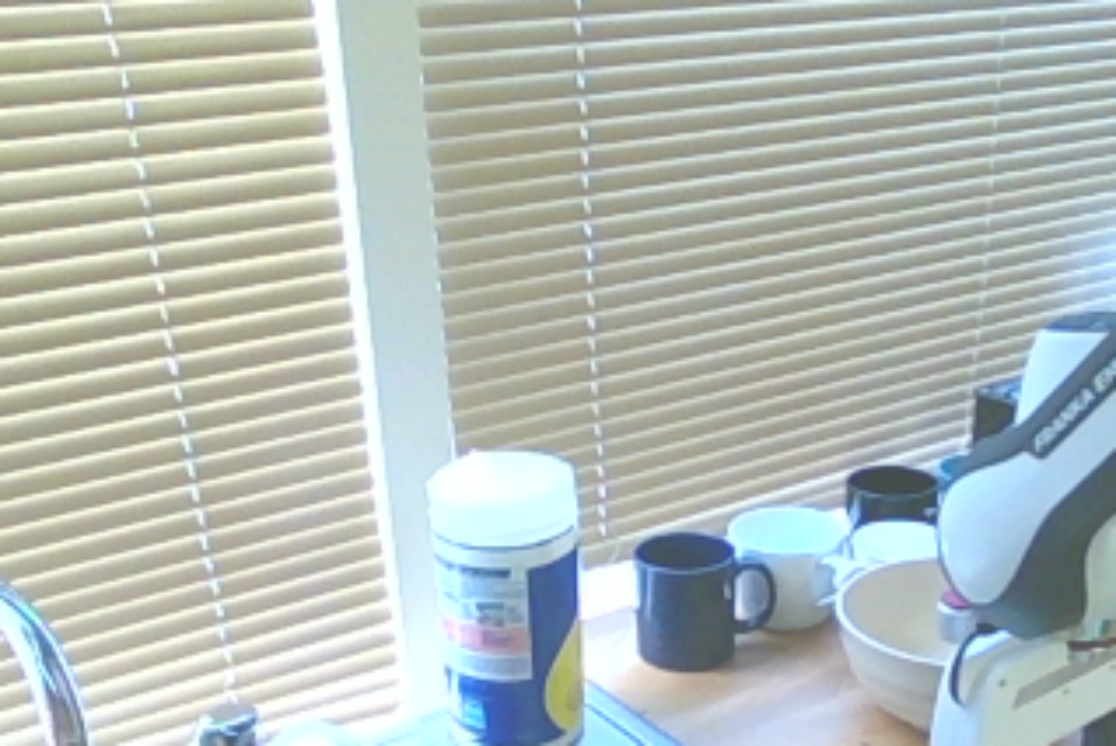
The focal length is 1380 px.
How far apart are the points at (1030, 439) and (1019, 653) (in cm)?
19.1
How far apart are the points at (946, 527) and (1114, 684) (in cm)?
23.7
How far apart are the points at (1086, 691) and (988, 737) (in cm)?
8.6
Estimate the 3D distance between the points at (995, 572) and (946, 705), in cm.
15.8
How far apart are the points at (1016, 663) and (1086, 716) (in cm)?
9.3
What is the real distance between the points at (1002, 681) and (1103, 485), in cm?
21.1
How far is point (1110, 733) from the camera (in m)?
0.872
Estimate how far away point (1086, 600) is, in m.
0.650
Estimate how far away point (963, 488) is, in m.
0.671
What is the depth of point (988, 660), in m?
0.774
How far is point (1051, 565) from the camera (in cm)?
62.9
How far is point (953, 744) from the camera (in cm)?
79.0
